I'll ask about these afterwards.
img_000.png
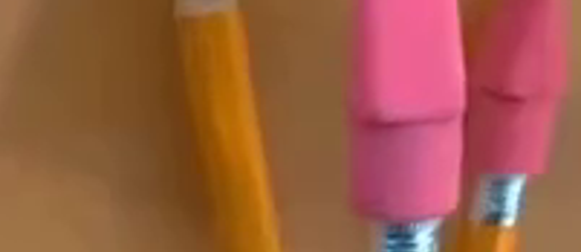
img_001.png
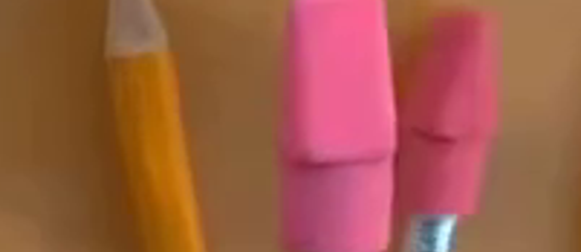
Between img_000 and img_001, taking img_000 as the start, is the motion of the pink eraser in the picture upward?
No
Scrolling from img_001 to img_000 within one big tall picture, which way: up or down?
Down
